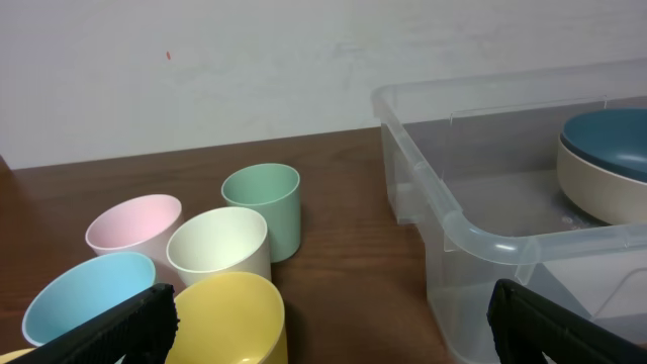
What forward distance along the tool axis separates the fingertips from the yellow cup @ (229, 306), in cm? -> Roughly 9 cm.
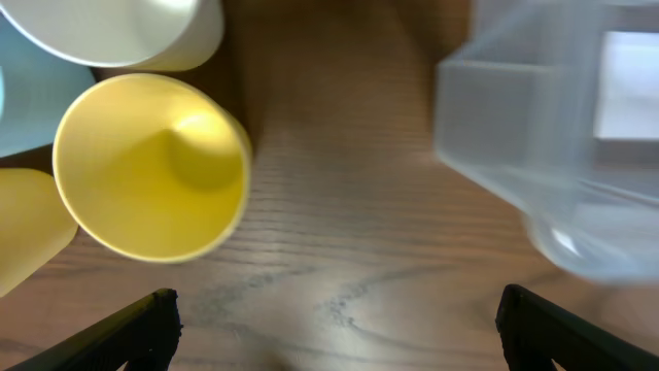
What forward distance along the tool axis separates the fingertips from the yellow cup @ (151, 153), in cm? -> Roughly 11 cm.
